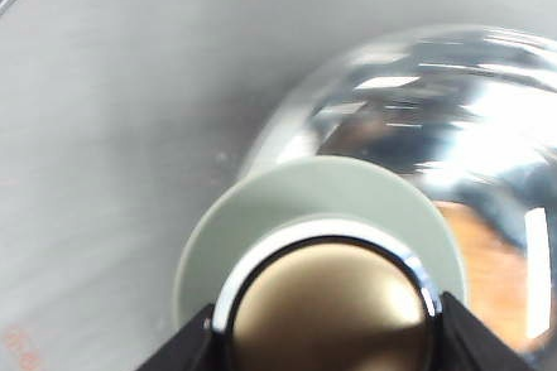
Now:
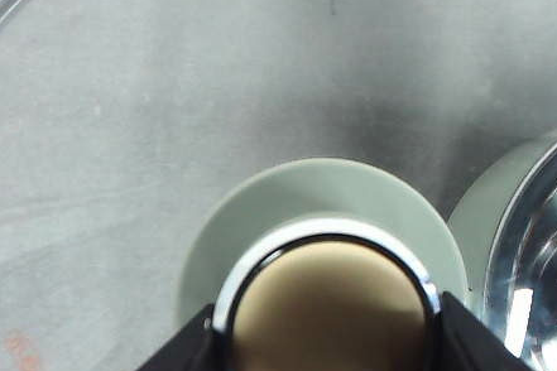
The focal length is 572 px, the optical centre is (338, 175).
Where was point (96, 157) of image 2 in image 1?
out of view
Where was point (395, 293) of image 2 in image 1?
moved
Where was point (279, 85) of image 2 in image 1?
[56, 133]
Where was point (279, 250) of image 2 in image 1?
moved
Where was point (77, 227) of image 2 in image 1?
out of view
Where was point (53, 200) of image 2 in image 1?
out of view
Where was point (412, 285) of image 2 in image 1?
moved
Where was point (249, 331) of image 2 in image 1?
moved
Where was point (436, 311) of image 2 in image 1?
on the gripper
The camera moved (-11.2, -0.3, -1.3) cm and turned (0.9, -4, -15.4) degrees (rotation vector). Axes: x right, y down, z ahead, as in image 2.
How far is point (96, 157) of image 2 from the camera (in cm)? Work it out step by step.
In image 1: out of view, so can't triangulate
Depth by eye ≈ 42.4 cm
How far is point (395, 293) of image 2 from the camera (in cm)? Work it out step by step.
In image 1: it moved, so can't triangulate
Depth by eye ≈ 11.1 cm
